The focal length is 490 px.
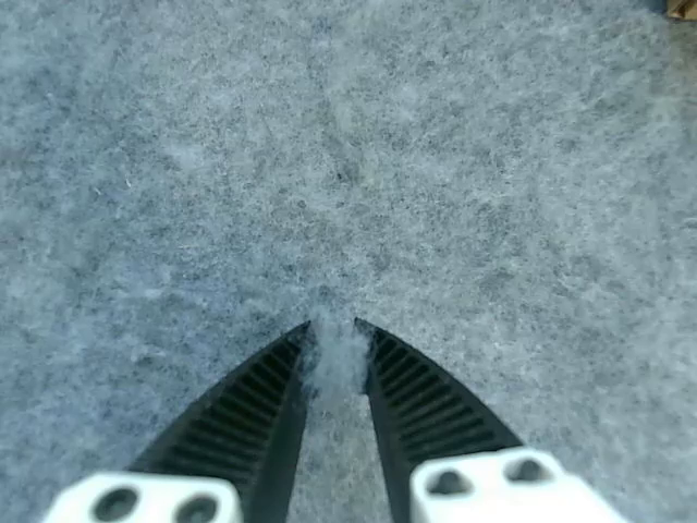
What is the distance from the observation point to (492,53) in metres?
0.145

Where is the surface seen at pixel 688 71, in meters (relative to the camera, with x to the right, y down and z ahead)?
(0.098, -0.055, 0.141)

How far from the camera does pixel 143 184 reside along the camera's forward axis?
0.146 metres

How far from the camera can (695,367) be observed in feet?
0.430

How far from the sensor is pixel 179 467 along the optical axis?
0.264 ft

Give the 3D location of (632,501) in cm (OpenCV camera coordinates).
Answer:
(7.4, 6.3, 12.8)

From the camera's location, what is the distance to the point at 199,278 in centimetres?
14.1

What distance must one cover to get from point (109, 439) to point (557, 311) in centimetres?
12.8

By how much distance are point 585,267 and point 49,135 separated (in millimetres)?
161

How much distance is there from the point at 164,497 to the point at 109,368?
0.268 ft

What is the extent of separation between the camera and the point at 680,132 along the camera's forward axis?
139 mm

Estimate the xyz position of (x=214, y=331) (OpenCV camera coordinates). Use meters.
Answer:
(-0.038, 0.020, 0.139)

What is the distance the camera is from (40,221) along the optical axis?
0.146 metres

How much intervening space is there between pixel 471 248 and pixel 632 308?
0.046m

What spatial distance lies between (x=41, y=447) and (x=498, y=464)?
0.127 m

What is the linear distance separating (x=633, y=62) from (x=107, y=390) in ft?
0.580

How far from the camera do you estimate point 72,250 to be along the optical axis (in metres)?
0.145

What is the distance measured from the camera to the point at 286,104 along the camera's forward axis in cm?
14.7
